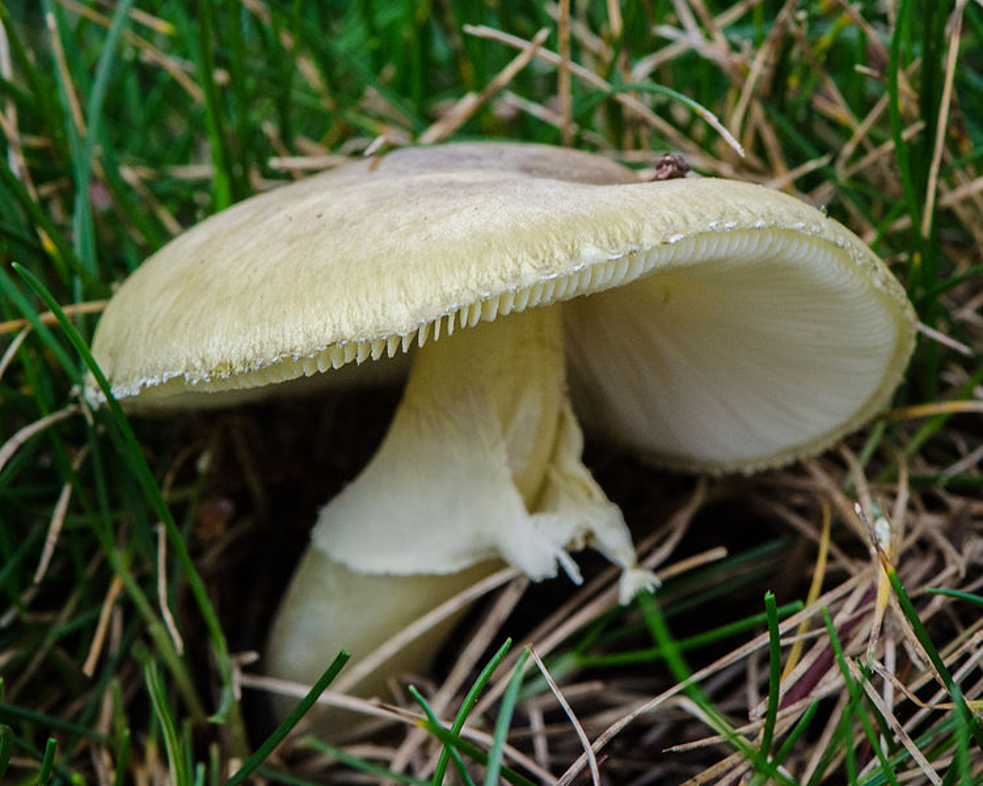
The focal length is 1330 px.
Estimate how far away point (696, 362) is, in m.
0.192
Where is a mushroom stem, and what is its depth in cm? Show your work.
Pixel: (455, 497)
Opposite edges: (277, 672), (565, 381)
Size in pixels = sqrt((565 - 277)^2 + (672 - 381)^2) = 409 px
Actual size: about 5.5 cm
Depth = focal length * actual size / size in pixels = 1330 * 5.5 / 409 = 17.9 cm
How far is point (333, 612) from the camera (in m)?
0.187
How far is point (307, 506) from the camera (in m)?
0.219
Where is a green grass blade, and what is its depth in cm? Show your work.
Pixel: (152, 501)
Opposite edges: (19, 265), (243, 748)
Size in pixels = sqrt((243 - 19)^2 + (748 - 265)^2) = 532 px
Actual size: about 6.6 cm
Depth = focal length * actual size / size in pixels = 1330 * 6.6 / 532 = 16.5 cm
